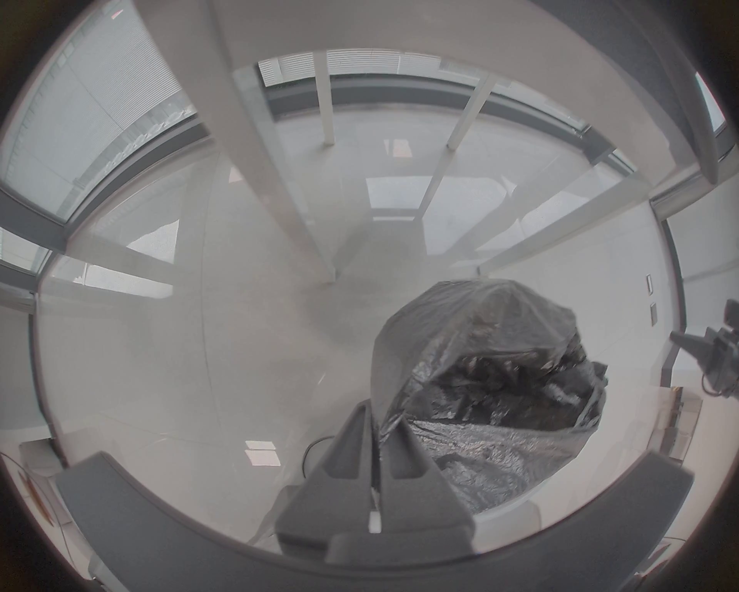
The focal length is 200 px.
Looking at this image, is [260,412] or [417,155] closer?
[260,412]

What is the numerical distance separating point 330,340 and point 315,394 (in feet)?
0.349

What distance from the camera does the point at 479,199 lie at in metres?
0.447

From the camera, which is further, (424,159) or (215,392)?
(424,159)

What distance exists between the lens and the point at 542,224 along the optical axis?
448mm

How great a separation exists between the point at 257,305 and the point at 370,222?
280 mm

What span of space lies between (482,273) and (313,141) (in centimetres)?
53.1

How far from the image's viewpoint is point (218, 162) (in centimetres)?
40.4

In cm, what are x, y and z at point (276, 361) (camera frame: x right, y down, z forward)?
(-17.3, 12.2, 34.1)

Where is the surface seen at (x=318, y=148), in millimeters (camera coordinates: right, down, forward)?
(-128, -375, 431)

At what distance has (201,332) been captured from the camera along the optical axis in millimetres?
334

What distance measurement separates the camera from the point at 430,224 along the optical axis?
0.411m

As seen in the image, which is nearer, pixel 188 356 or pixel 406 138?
pixel 188 356

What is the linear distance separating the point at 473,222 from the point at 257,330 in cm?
52.5

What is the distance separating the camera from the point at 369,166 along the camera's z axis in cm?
43.1

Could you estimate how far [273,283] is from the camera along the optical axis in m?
0.364

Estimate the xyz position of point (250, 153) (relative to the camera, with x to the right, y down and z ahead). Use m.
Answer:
(-0.073, -0.087, 0.095)

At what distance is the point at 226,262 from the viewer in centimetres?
36.2

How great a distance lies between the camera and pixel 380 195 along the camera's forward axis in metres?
0.417

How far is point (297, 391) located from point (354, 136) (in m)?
0.621

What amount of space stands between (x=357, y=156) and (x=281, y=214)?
38.7 cm
